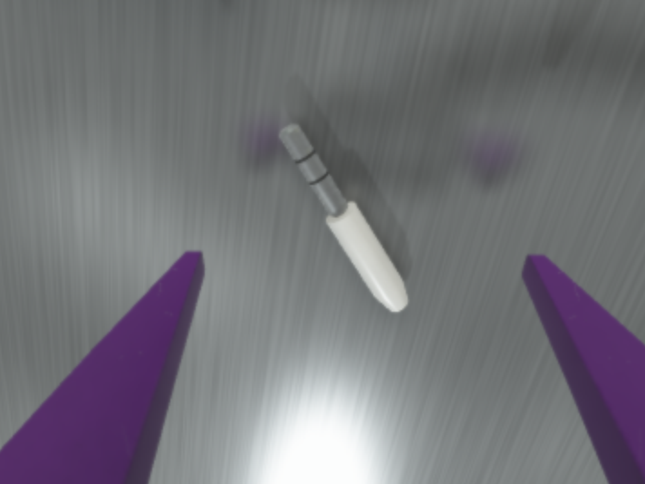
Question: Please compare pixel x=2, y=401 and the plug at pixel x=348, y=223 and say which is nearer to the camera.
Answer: the plug at pixel x=348, y=223

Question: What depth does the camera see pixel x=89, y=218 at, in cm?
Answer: about 16.7 centimetres

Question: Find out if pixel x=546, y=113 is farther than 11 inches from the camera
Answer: no

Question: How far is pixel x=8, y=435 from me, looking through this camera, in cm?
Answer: about 22.4 centimetres

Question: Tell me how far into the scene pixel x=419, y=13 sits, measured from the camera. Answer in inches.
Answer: about 5.0 inches

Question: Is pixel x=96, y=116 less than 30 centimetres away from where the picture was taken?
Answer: yes

